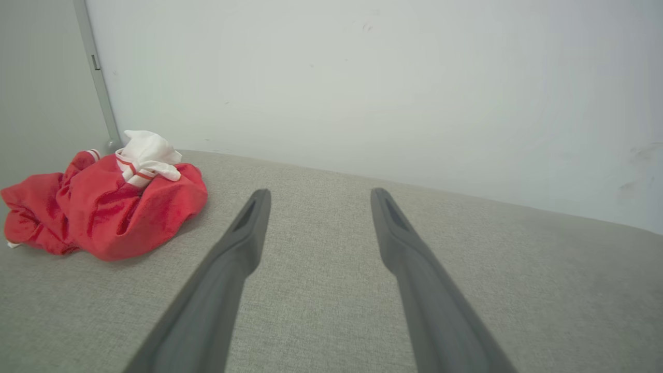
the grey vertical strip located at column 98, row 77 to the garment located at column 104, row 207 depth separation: 0.394 m
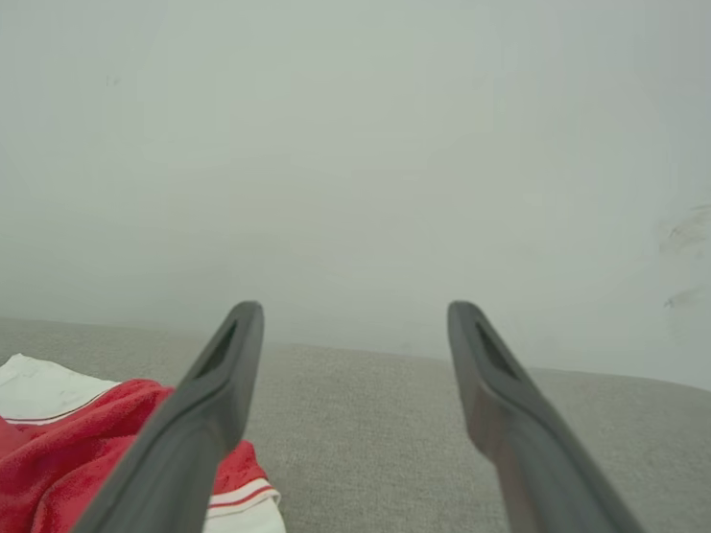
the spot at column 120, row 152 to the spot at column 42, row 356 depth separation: 0.205 m
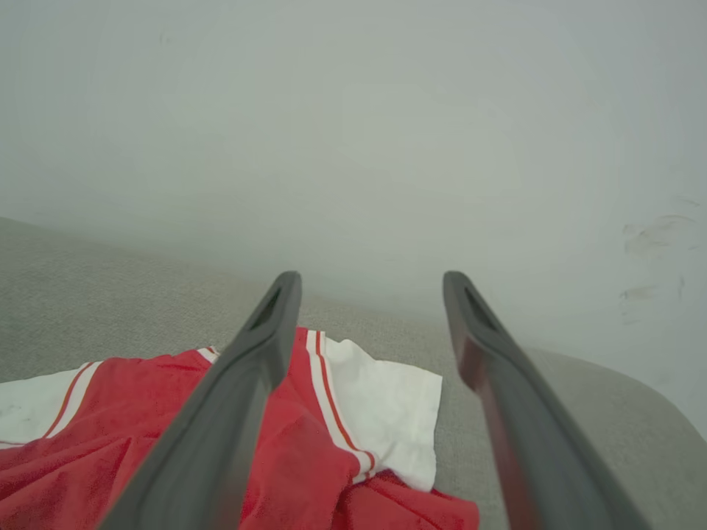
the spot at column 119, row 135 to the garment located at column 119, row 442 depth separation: 0.422 m
